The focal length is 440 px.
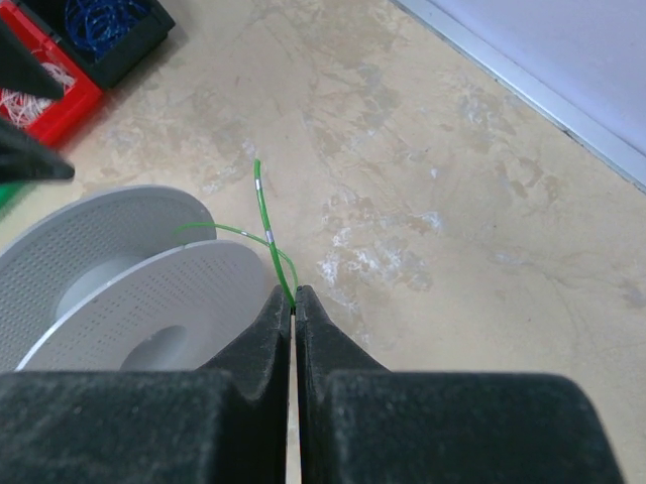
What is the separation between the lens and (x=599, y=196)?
37.6cm

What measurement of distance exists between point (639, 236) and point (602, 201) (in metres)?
0.04

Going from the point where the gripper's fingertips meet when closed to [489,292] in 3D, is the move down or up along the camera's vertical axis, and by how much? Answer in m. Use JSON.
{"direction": "down", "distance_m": 0.024}

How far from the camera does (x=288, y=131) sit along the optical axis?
0.46 metres

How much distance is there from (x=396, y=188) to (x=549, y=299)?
0.16m

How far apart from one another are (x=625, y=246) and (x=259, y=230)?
1.020ft

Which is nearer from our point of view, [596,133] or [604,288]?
[604,288]

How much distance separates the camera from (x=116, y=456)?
0.03 metres

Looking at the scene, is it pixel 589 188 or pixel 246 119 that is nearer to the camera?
pixel 589 188

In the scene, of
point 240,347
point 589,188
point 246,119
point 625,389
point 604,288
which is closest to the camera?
point 240,347

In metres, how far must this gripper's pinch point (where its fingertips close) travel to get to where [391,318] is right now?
0.24

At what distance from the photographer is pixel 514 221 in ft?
1.26

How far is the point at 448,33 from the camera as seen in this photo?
0.47 m

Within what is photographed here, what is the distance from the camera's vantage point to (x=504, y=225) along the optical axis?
384mm

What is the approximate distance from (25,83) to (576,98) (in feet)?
1.46

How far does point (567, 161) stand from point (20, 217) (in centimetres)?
58.4

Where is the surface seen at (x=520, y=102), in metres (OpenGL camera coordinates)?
(0.184, 0.130, -0.420)

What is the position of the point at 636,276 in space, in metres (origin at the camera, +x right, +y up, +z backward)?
(0.242, -0.027, -0.350)

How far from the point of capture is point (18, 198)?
0.51 meters

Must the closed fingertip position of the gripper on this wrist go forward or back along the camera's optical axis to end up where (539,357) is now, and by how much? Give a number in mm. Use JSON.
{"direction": "forward", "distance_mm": 194}

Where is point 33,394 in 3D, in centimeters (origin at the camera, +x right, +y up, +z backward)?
(-2.2, -1.2, -3.2)

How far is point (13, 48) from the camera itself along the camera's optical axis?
9.44 inches

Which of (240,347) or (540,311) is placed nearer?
(240,347)

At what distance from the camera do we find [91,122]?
20.77 inches

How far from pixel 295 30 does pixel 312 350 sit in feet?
1.64

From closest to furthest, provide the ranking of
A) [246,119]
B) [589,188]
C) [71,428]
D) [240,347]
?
[71,428]
[240,347]
[589,188]
[246,119]

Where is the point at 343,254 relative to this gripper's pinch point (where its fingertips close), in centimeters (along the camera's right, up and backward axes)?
(2.9, 0.6, -25.4)
